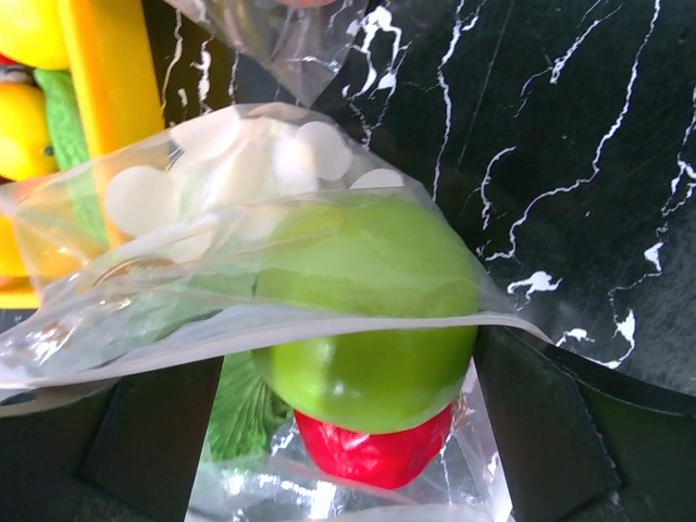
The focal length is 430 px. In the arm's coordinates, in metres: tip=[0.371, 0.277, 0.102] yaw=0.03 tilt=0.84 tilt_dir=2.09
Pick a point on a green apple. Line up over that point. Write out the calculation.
Green apple: at (389, 260)
Spot straight below the gripper: (347, 321)
Error right in the picture ≈ 0.020 m
Error up in the picture ≈ 0.023 m
Picture right, in the arm's axes = (cos(yaw), sin(yaw)) = (cos(0.03), sin(0.03)) = (1.000, 0.030)
Picture up, in the arm's axes = (-sin(yaw), cos(yaw)) = (-0.030, 1.000)
Move = error right × picture right + error up × picture up = 0.020 × (1.000, 0.030) + 0.023 × (-0.030, 1.000) = (0.019, 0.024) m
New position = tip + move = (0.371, 0.277) + (0.019, 0.024) = (0.390, 0.301) m
Distance to move = √(0.019² + 0.024²) = 0.031 m
Lined up before moving (within 0.02 m)? 0.031 ≥ 0.02, so no
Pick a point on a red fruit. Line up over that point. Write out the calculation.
Red fruit: at (377, 459)
Spot straight below the gripper: (347, 321)
Error right in the picture ≈ 0.007 m
Error up in the picture ≈ -0.056 m
Picture right, in the arm's axes = (cos(yaw), sin(yaw)) = (cos(0.03), sin(0.03)) = (1.000, 0.030)
Picture up, in the arm's axes = (-sin(yaw), cos(yaw)) = (-0.030, 1.000)
Move = error right × picture right + error up × picture up = 0.007 × (1.000, 0.030) + (-0.056) × (-0.030, 1.000) = (0.009, -0.056) m
New position = tip + move = (0.371, 0.277) + (0.009, -0.056) = (0.380, 0.221) m
Distance to move = √(0.009² + (-0.056)²) = 0.057 m
Lined up before moving (within 0.02 m)? 0.057 ≥ 0.02, so no
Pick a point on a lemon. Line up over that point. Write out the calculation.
Lemon: at (33, 40)
Spot straight below the gripper: (347, 321)
Error right in the picture ≈ -0.223 m
Error up in the picture ≈ 0.138 m
Picture right, in the arm's axes = (cos(yaw), sin(yaw)) = (cos(0.03), sin(0.03)) = (1.000, 0.030)
Picture up, in the arm's axes = (-sin(yaw), cos(yaw)) = (-0.030, 1.000)
Move = error right × picture right + error up × picture up = -0.223 × (1.000, 0.030) + 0.138 × (-0.030, 1.000) = (-0.227, 0.131) m
New position = tip + move = (0.371, 0.277) + (-0.227, 0.131) = (0.144, 0.408) m
Distance to move = √((-0.227)² + 0.131²) = 0.262 m
Lined up before moving (within 0.02 m)? 0.262 ≥ 0.02, so no
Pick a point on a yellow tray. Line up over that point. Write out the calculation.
Yellow tray: at (104, 32)
Spot straight below the gripper: (347, 321)
Error right in the picture ≈ -0.181 m
Error up in the picture ≈ 0.140 m
Picture right, in the arm's axes = (cos(yaw), sin(yaw)) = (cos(0.03), sin(0.03)) = (1.000, 0.030)
Picture up, in the arm's axes = (-sin(yaw), cos(yaw)) = (-0.030, 1.000)
Move = error right × picture right + error up × picture up = -0.181 × (1.000, 0.030) + 0.140 × (-0.030, 1.000) = (-0.185, 0.135) m
New position = tip + move = (0.371, 0.277) + (-0.185, 0.135) = (0.186, 0.412) m
Distance to move = √((-0.185)² + 0.135²) = 0.229 m
Lined up before moving (within 0.02 m)? 0.229 ≥ 0.02, so no
